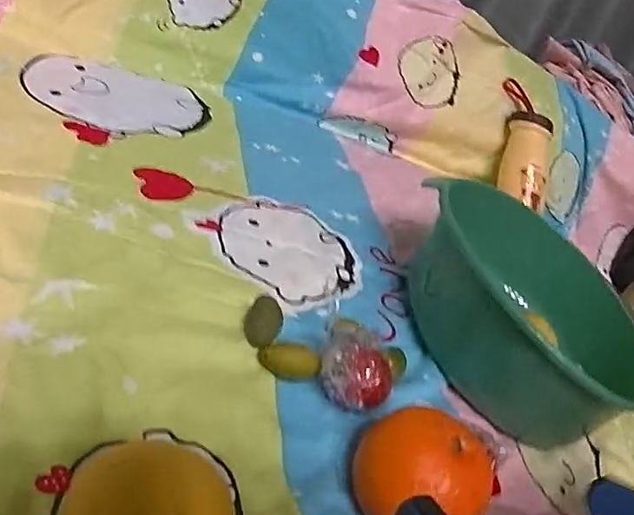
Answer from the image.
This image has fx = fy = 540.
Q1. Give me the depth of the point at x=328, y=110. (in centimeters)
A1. 61 cm

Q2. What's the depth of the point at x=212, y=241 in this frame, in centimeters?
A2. 32 cm

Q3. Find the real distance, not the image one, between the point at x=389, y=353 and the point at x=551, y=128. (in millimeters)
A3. 513 mm

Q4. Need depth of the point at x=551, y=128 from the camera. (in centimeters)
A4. 65 cm

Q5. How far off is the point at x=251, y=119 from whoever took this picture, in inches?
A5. 20 in

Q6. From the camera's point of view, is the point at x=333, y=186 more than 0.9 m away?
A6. No

